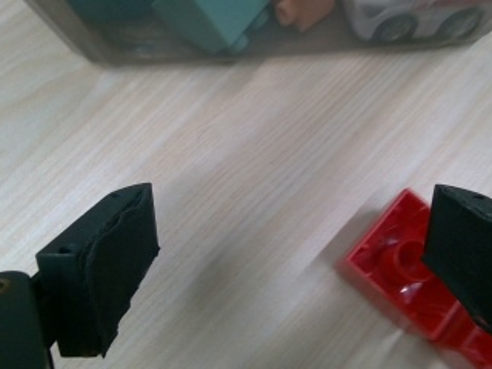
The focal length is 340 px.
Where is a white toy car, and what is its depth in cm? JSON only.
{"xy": [386, 20], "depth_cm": 13.7}
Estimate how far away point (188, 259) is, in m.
0.12
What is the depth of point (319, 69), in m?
0.15
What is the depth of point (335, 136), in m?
0.14
